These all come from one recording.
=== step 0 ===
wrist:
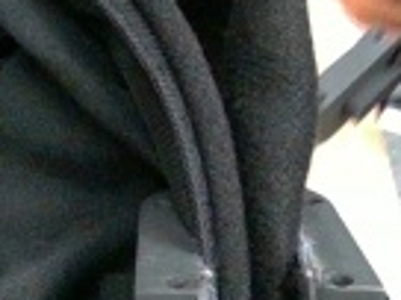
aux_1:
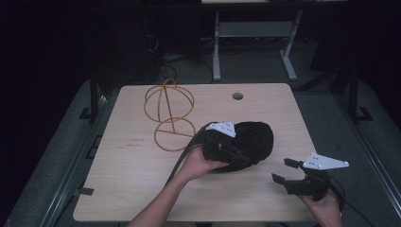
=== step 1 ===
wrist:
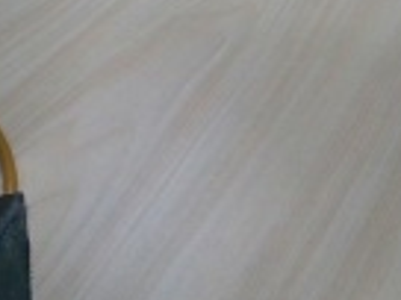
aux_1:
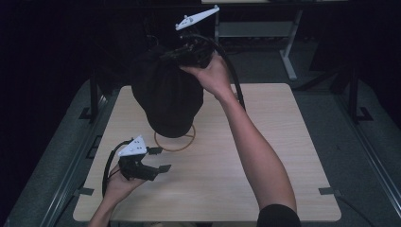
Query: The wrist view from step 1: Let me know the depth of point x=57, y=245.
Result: In camera coordinates, point x=57, y=245 has a depth of 22.3 centimetres.
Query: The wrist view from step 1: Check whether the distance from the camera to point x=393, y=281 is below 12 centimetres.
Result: nope
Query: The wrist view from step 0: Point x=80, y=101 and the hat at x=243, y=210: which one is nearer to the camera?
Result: Of point x=80, y=101 and the hat at x=243, y=210, the shallower in depth is the hat at x=243, y=210.
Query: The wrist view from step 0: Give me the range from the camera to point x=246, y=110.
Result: Point x=246, y=110 appears at a camera distance of 9.3 centimetres.
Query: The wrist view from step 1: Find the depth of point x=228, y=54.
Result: The image puts point x=228, y=54 at a depth of 30.1 centimetres.
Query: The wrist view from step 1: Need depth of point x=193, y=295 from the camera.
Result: Point x=193, y=295 appears at a camera distance of 21.3 centimetres.
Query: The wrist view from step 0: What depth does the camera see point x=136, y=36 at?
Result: From where the picture was taken, point x=136, y=36 is about 9.3 centimetres away.
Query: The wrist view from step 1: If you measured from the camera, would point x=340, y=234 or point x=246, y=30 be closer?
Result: Looking at point x=340, y=234 and point x=246, y=30, the camera sits closer to point x=340, y=234.
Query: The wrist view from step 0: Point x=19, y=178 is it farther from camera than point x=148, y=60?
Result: yep
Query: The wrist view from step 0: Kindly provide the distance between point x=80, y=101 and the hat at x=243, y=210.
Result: The hat at x=243, y=210 lies at a distance from point x=80, y=101 of about 3.8 centimetres.
